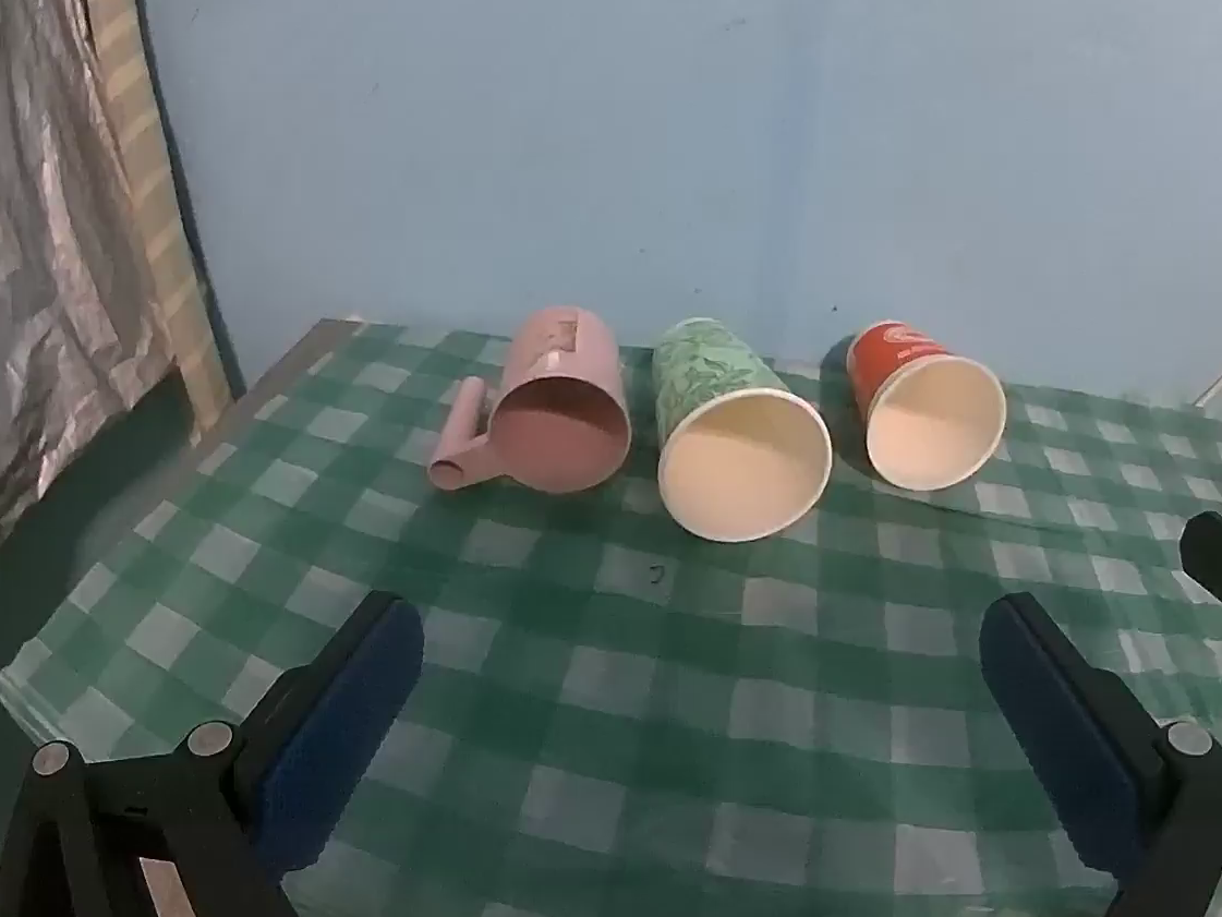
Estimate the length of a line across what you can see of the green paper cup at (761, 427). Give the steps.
Real size ~ 7.9 cm
Endpoints: (659, 433), (824, 424)
Size in pixels = sqrt((824 - 659)**2 + (433 - 424)**2) = 165 px
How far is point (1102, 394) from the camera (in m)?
0.516
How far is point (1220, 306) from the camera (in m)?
0.460
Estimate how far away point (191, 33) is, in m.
0.370
